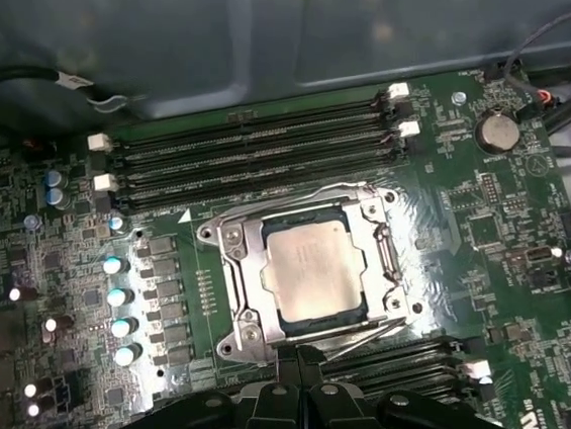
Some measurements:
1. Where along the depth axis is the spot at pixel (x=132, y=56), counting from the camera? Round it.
16 centimetres.
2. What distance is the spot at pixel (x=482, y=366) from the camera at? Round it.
I'd estimate 18 centimetres.
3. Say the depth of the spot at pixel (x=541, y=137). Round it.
It's roughly 22 centimetres from the lens.
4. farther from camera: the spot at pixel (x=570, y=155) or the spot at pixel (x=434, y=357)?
That would be the spot at pixel (x=570, y=155).
